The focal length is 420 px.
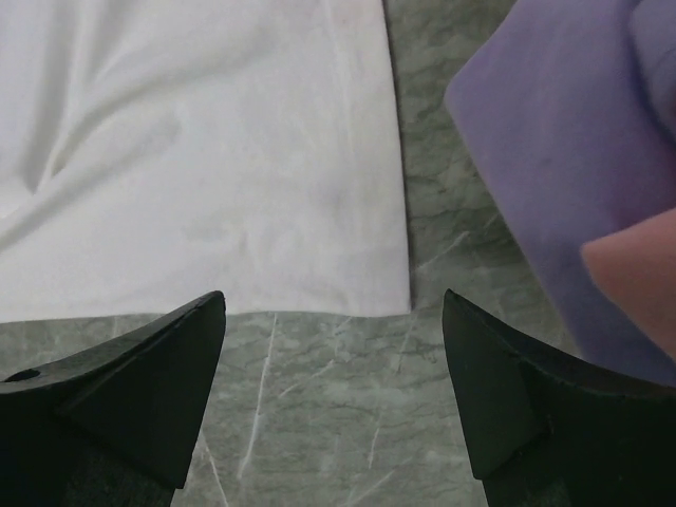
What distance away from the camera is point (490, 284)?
21.1cm

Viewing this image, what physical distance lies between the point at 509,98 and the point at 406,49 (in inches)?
3.10

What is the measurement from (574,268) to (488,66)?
71 millimetres

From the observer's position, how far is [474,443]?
11.0 centimetres

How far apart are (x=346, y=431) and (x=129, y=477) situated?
185 millimetres

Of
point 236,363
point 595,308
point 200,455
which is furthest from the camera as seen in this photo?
point 200,455

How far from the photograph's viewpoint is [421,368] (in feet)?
0.76

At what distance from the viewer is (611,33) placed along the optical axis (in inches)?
3.95

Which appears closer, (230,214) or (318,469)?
(230,214)

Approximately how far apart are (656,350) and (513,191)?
61 millimetres

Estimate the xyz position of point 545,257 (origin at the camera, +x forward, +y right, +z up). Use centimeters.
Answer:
(13.2, 6.4, -0.2)

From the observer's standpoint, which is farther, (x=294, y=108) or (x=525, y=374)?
(x=294, y=108)

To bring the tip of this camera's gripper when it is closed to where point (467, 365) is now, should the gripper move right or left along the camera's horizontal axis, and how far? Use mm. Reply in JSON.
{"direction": "right", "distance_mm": 39}

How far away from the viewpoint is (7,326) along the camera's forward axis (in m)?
0.29

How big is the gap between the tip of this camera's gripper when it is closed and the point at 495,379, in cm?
6.9

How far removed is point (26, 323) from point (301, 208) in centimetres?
22.2

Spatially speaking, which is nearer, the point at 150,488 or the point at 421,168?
the point at 150,488

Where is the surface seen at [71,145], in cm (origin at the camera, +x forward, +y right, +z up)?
(24.1, -16.2, 6.2)

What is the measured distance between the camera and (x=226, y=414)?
26.9cm

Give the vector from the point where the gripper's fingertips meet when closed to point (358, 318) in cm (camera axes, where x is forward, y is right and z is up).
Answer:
(8.2, 1.2, -1.9)

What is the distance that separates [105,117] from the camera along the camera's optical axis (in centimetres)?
23.2

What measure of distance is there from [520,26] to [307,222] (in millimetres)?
133

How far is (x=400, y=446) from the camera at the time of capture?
0.25 meters

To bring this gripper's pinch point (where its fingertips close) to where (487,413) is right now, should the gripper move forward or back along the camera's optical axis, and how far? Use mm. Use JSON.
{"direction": "back", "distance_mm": 50}

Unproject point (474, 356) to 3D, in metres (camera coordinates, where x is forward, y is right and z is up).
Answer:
(0.109, 0.034, -0.028)

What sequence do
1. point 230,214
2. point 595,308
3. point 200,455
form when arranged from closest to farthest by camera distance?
1. point 595,308
2. point 230,214
3. point 200,455

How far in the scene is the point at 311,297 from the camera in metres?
0.23
